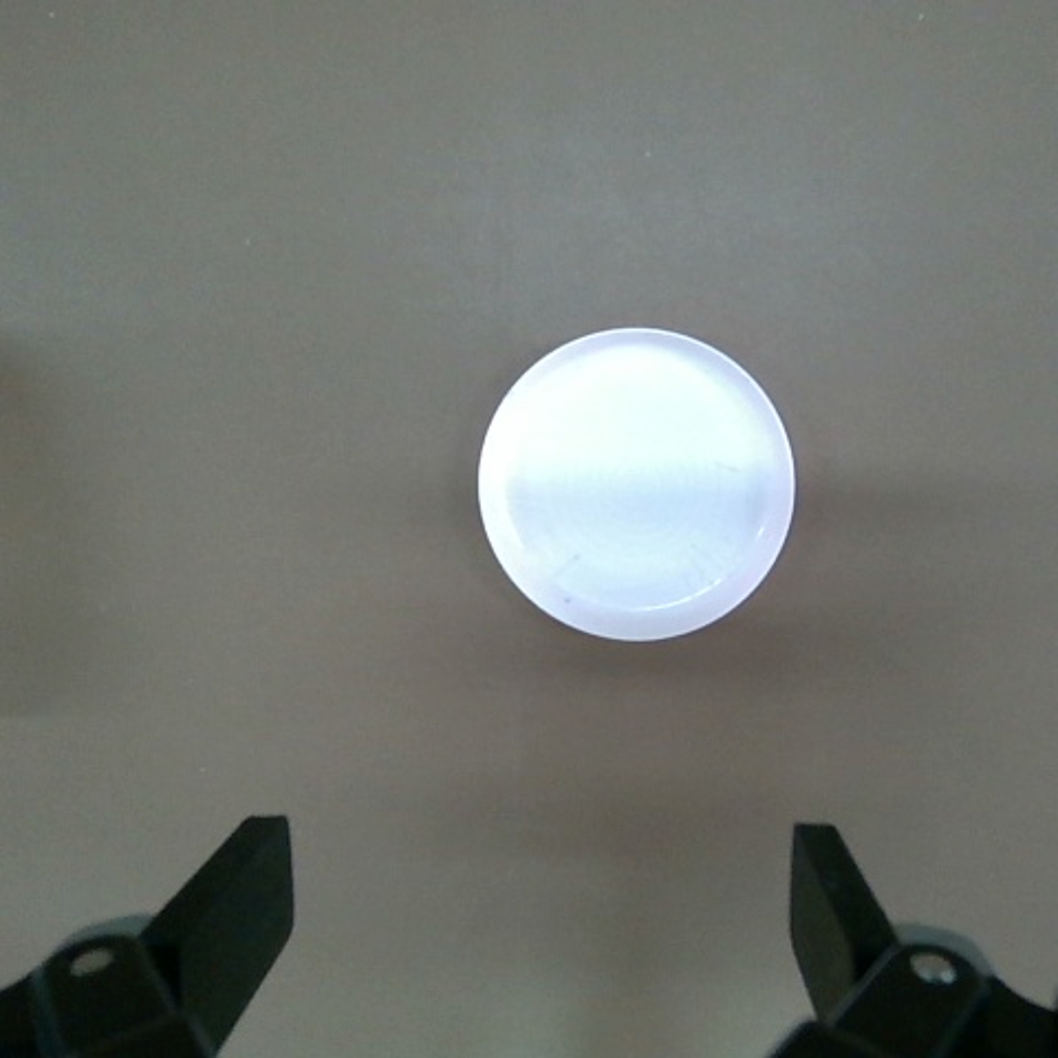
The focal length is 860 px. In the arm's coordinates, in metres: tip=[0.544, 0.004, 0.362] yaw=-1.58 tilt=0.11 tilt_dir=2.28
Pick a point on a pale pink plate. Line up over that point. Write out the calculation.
Pale pink plate: at (633, 488)
Where the gripper would land: (628, 521)
Offset right in the picture ≈ 0.003 m
Offset up in the picture ≈ 0.020 m
Picture right, in the arm's axes = (cos(yaw), sin(yaw)) = (cos(-1.58), sin(-1.58)) = (-0.009, -1.000)
Picture up, in the arm's axes = (-sin(yaw), cos(yaw)) = (1.000, -0.009)
Move = offset right × picture right + offset up × picture up = 0.003 × (-0.009, -1.000) + 0.020 × (1.000, -0.009) = (0.020, -0.003) m
Goal = tip + move = (0.544, 0.004) + (0.020, -0.003) = (0.564, 0.001) m
Length of the move = √(0.020² + (-0.003)²) = 0.02022 m
Lined up before the move (within 0.02 m)? 0.02022 ≥ 0.02, so no
